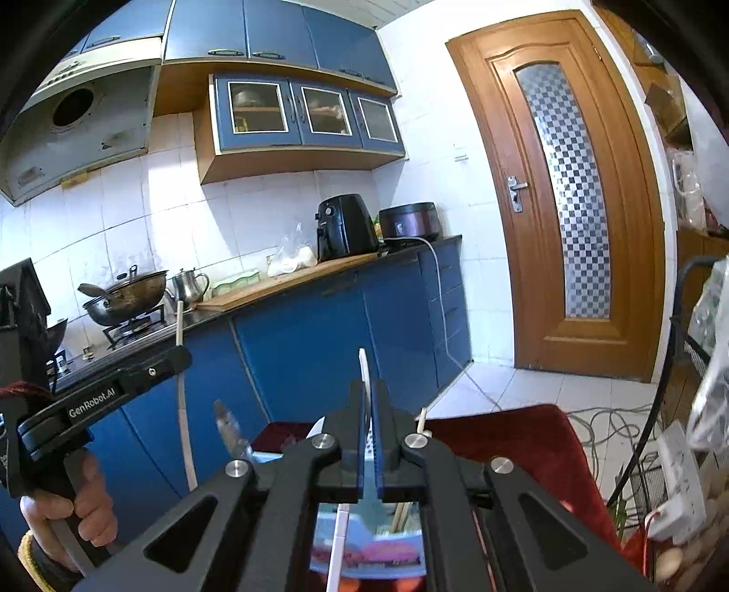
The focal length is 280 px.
For this image, determine the depth of pixel [494, 171].
Answer:
~1.14 metres
Estimate the camera's range to pixel [212, 252].
Answer:
~1.07 metres
Range to pixel [476, 282]?
Answer:
~1.48 metres
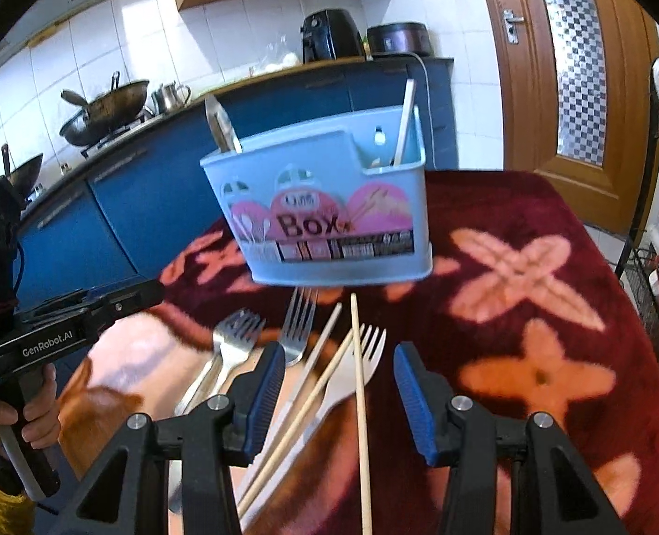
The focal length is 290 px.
For this image, determine the depth of pixel [534, 362].
Answer:
~0.14 metres
Estimate the camera's range to pixel [383, 302].
Answer:
~0.23 metres
Range to pixel [308, 230]?
Answer:
~0.24 metres
